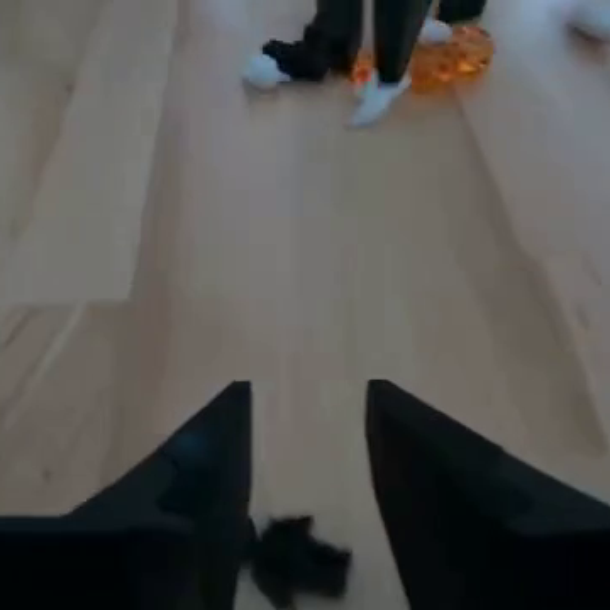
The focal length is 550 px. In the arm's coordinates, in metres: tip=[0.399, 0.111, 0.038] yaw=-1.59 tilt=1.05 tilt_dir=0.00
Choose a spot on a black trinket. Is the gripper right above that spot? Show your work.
Black trinket: pixel (297, 556)
Where the gripper would land: (302, 487)
Offset right in the image ~ -0.002 m
Offset up in the image ~ -0.017 m
Image right, in the arm's axes = (cos(yaw), sin(yaw)) = (cos(-1.59), sin(-1.59)) = (-0.019, -1.000)
Image up, in the arm's axes = (-sin(yaw), cos(yaw)) = (1.000, -0.019)
Move = offset right * image right + offset up * image up = -0.002 * (-0.019, -1.000) + (-0.017) * (1.000, -0.019) = (-0.017, 0.002) m
Goal = tip + move = (0.399, 0.111) + (-0.017, 0.002) = (0.382, 0.113) m
Distance to move = sqrt((-0.017)**2 + 0.002**2) = 0.017 m
Lined up (within 0.02 m)? 0.017 < 0.02, so yes
